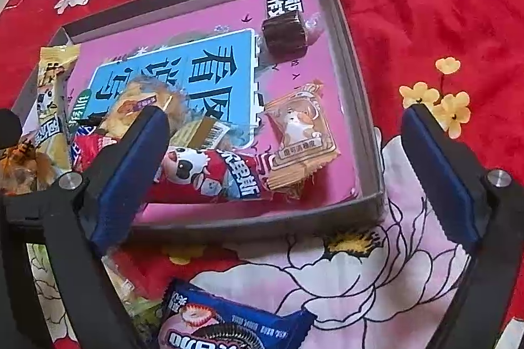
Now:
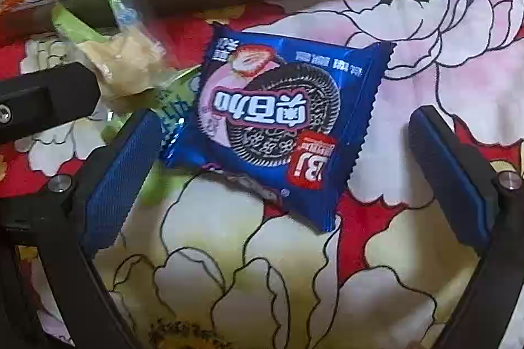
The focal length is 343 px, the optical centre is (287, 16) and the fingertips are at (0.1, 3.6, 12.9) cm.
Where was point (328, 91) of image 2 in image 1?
[256, 347]
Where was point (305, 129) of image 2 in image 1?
out of view
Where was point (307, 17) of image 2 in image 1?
[254, 269]
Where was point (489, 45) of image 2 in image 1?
[421, 298]
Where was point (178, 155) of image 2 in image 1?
out of view
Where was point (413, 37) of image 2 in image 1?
[347, 293]
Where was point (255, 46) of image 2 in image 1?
[200, 305]
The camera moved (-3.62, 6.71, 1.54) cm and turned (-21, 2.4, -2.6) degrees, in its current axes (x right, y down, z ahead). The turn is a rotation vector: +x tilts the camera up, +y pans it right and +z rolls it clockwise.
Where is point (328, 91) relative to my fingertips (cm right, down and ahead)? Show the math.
Same point in image 1: (256, 347)
Lens distortion: too large to triangulate
Depth: about 11.4 cm
Right of the camera = (x - centre x) * depth / focal length = (328 - 287) * 11.4 / 343 = 1.4 cm
Down from the camera = (y - centre y) * depth / focal length = (91 - 16) * 11.4 / 343 = 2.5 cm
Offset = (right, down, depth) - fingertips = (1.4, 2.5, 11.4) - (0.1, 3.6, 12.9) = (1.3, -1.1, -1.5) cm
Between the fingers? maybe
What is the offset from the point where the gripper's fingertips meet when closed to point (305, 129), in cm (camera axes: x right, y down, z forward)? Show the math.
Same point in image 1: out of view, so can't triangulate
Depth: about 11.0 cm
Right of the camera: about 0.6 cm
Down from the camera: about 3.8 cm
Offset = (right, down, depth) - fingertips = (0.6, 3.8, 11.0) - (0.1, 3.6, 12.9) = (0.5, 0.2, -1.9) cm
Between the fingers? yes
